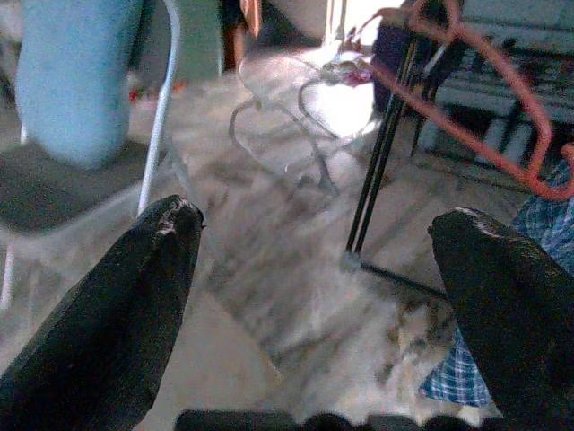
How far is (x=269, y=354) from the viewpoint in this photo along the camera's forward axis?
86.3cm

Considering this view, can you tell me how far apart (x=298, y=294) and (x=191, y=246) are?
927 mm

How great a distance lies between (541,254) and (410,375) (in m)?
0.868

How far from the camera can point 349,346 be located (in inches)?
34.68

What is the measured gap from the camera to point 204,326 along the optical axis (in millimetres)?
917

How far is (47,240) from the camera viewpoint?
1.916 feet

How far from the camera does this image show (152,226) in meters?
0.078

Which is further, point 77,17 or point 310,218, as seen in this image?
point 310,218

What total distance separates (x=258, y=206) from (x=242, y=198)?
7.3 centimetres

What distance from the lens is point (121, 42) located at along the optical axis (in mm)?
643

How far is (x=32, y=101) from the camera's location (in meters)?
0.722

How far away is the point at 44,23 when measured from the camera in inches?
25.90

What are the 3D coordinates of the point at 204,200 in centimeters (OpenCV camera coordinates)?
(-29.6, -4.2, 130.2)

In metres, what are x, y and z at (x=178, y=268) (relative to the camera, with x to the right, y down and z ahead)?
(-0.024, 0.012, 0.081)

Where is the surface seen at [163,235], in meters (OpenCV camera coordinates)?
(-0.026, 0.005, 0.076)

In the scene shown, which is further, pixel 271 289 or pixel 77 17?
pixel 271 289

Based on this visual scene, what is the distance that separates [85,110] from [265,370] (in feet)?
2.161

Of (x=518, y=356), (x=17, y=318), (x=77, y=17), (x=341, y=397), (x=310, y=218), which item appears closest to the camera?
(x=518, y=356)

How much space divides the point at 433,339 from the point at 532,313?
93.5cm

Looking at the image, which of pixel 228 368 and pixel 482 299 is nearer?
pixel 482 299

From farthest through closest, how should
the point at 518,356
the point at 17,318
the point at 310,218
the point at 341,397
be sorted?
the point at 310,218 → the point at 17,318 → the point at 341,397 → the point at 518,356

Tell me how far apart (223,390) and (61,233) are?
1.541ft

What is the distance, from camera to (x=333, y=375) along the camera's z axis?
82.6 cm
